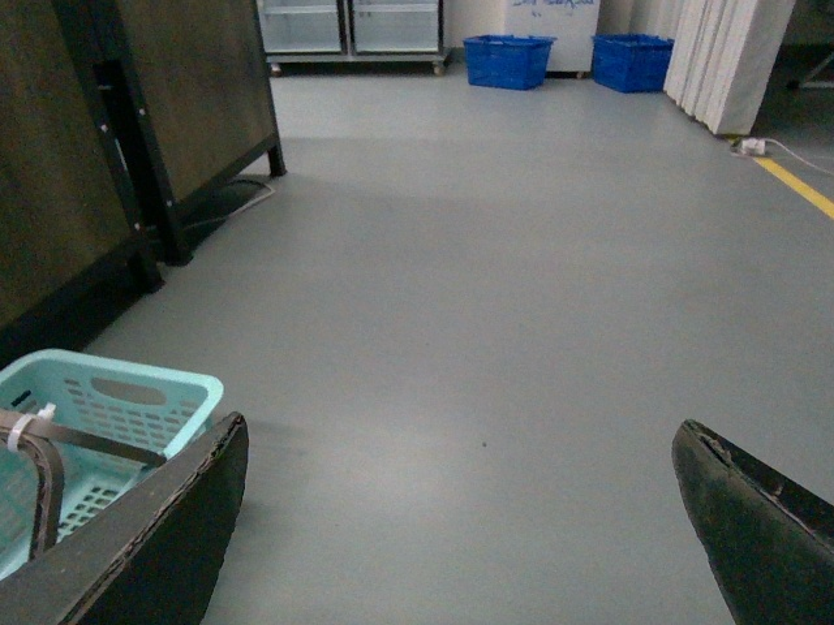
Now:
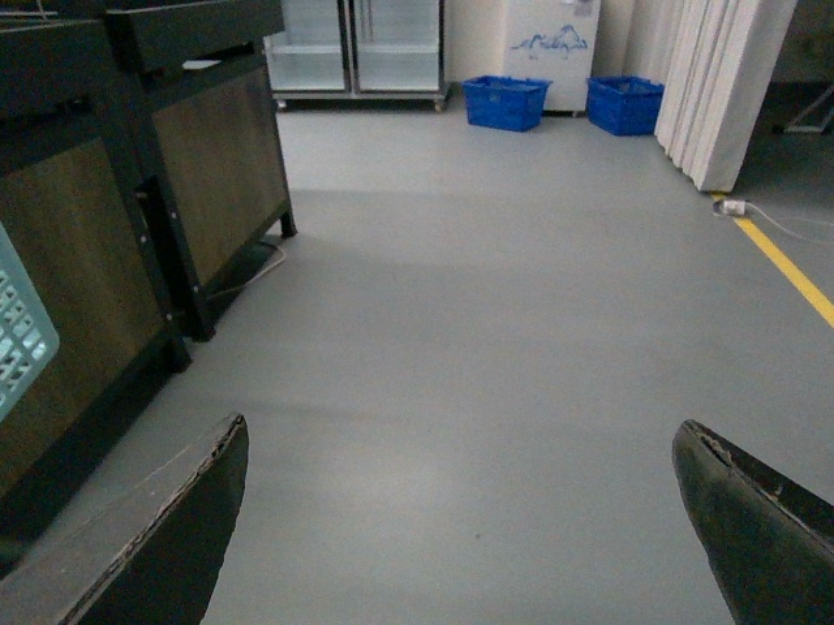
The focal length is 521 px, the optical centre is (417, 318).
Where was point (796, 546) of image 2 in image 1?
on the gripper
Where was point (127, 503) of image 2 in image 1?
on the gripper
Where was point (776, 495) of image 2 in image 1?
on the gripper
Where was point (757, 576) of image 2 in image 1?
on the gripper
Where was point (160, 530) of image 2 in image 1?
on the gripper
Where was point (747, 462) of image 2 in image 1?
on the gripper
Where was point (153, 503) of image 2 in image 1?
on the gripper
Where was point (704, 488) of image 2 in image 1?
on the gripper
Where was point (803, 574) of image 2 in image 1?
on the gripper
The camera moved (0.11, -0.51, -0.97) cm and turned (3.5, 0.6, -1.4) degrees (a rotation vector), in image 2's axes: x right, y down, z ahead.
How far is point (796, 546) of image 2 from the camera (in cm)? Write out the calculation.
Match in image 1: it moves with the camera, so can't triangulate
Estimated depth: about 7.1 cm
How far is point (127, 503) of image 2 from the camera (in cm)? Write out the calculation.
Match in image 1: it moves with the camera, so can't triangulate
Estimated depth: about 7.1 cm
